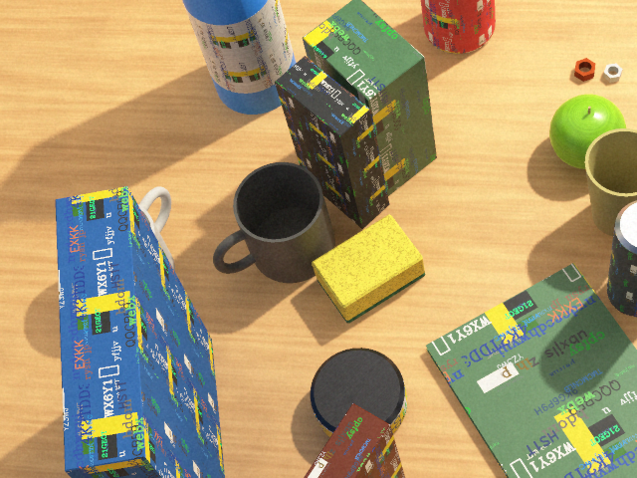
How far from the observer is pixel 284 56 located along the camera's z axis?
130.8 centimetres

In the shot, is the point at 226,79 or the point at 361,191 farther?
the point at 226,79

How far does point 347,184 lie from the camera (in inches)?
47.63

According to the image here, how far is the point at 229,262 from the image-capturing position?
1284mm

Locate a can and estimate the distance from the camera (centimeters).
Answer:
(359, 386), 116.9 centimeters

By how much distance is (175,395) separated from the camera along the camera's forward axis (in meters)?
1.03

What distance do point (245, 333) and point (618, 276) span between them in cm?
35.0

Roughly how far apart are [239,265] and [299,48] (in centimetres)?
27.0

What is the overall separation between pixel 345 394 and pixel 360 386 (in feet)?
0.05

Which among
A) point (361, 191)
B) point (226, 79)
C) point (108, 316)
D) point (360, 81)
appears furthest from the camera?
point (226, 79)

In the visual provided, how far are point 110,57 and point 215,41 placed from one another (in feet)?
0.69

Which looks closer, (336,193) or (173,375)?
(173,375)

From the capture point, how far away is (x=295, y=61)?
53.33 inches

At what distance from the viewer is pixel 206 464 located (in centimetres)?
110.5

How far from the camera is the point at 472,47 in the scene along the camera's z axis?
4.411 ft

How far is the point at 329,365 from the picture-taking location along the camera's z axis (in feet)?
3.88

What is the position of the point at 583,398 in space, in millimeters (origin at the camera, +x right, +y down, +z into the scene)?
(234, 141, 1161)

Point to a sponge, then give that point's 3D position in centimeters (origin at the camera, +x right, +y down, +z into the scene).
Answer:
[368,268], at (4.6, 2.7, 121.6)

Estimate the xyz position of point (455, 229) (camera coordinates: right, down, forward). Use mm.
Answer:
(131, -9, 1266)
